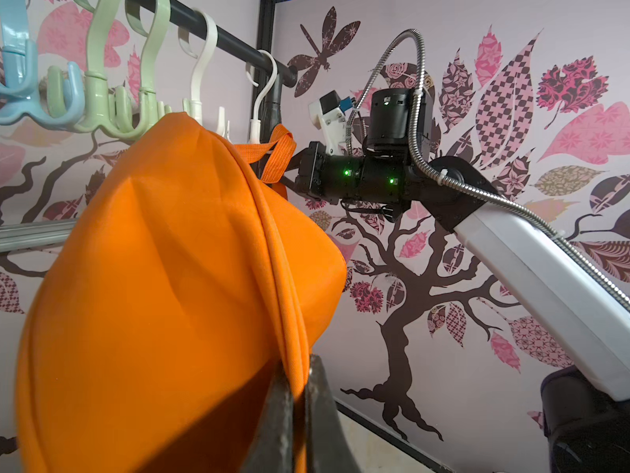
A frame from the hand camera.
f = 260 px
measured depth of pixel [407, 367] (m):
0.692
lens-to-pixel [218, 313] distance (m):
0.088
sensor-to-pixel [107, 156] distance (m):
0.451
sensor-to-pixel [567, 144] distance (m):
0.499
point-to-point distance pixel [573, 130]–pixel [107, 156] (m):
0.832
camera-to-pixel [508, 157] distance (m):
0.537
